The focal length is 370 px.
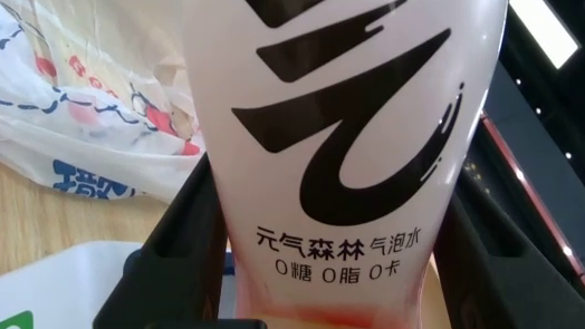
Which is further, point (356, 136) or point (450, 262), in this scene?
point (450, 262)

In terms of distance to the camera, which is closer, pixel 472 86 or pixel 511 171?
pixel 472 86

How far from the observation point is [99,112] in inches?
6.86

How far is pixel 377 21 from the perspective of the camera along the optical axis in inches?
2.24

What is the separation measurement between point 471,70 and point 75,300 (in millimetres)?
130

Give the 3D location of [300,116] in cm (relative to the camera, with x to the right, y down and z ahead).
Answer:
(0.2, -0.8, 6.5)

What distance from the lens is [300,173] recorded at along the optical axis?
0.07 m

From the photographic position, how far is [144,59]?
1.197ft

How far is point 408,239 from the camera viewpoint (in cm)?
8.1

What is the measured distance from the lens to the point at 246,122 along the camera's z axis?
6.8 cm

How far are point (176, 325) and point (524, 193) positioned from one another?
224.3 centimetres

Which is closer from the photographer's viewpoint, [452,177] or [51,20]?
[452,177]

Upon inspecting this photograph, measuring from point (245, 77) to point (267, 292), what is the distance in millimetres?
54

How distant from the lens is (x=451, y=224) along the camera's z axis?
9.0 cm

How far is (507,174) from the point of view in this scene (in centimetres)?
199.2

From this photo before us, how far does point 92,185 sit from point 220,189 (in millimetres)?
150

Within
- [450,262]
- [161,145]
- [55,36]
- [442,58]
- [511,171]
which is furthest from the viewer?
[511,171]

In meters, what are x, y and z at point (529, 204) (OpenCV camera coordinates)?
(1.261, 0.215, 1.899)

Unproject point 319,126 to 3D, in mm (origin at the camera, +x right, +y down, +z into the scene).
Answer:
(5, -7, 65)

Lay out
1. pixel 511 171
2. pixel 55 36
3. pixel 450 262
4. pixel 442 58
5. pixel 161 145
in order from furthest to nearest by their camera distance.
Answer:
pixel 511 171
pixel 55 36
pixel 161 145
pixel 450 262
pixel 442 58

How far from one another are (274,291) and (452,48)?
66 millimetres

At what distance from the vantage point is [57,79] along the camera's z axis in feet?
0.78

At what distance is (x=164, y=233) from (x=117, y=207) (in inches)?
6.49
